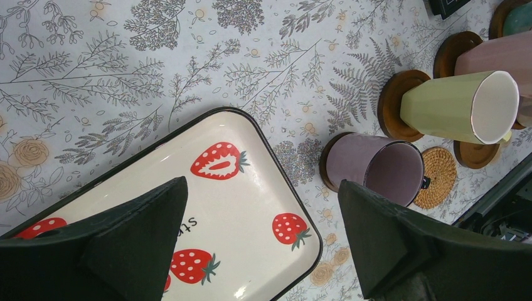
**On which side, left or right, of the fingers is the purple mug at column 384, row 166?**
Right

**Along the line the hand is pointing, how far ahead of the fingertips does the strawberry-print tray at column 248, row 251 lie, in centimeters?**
4.9 centimeters

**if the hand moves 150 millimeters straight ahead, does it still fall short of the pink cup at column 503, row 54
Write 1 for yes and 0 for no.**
1

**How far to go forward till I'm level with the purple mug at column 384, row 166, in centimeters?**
13.1 centimeters

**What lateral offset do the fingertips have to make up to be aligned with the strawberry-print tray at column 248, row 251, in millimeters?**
Left 23 millimeters

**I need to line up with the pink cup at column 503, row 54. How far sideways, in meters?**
Right 0.313 meters

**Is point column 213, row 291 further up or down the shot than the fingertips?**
Down

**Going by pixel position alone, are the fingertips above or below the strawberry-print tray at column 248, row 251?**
Above

